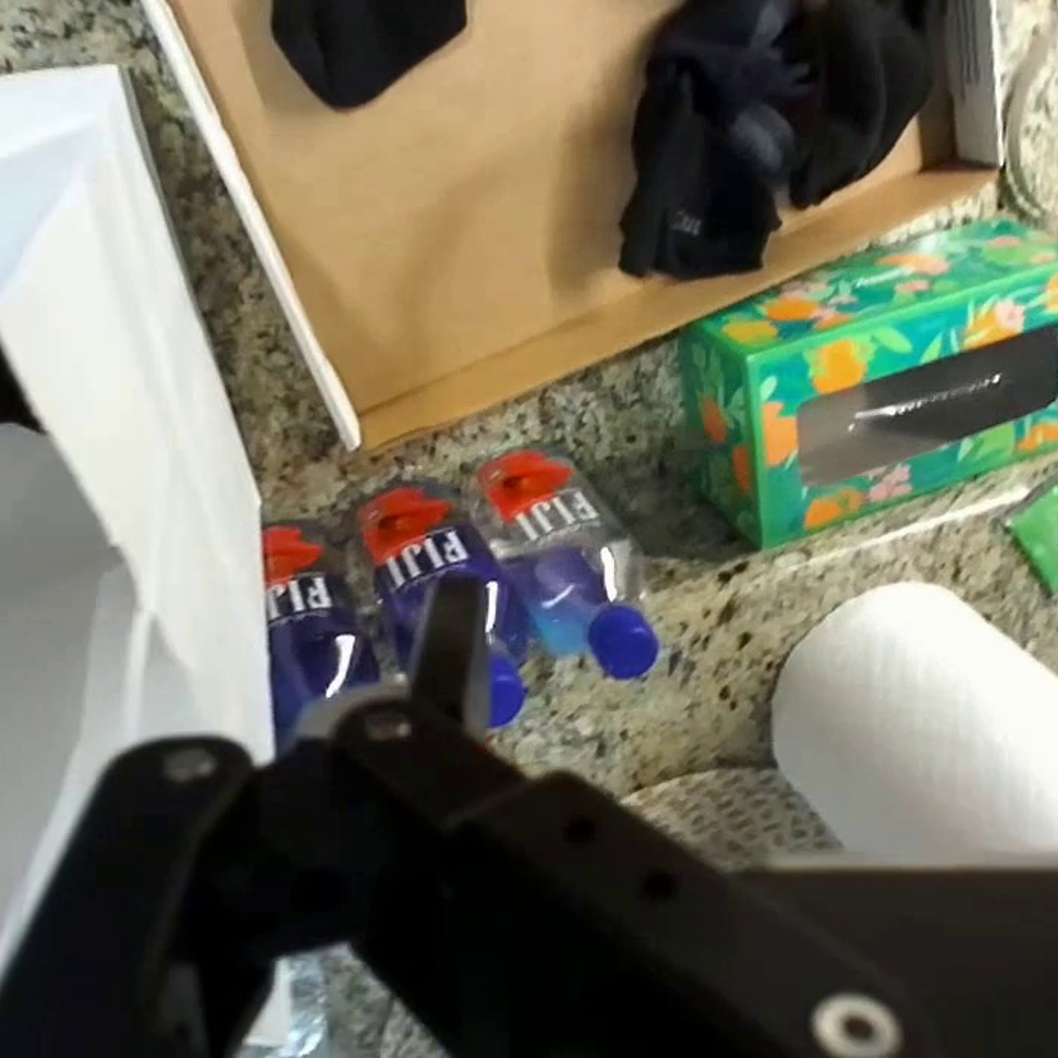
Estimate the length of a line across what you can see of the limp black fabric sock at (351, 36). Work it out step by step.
Actual span ≈ 8.1 cm
Opposite edges: (274, 36), (453, 36)
Apparent span = 453 - 274 = 179 px
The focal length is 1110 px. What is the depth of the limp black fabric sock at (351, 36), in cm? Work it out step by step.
Depth = focal length · actual span / apparent span = 1110 · 8.1 / 179 = 50.2 cm
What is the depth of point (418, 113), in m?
0.544
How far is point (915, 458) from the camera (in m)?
0.635
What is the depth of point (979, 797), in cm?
51.4
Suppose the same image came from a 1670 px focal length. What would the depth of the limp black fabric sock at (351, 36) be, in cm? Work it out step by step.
Depth = focal length · actual span / apparent span = 1670 · 8.1 / 179 = 75.6 cm
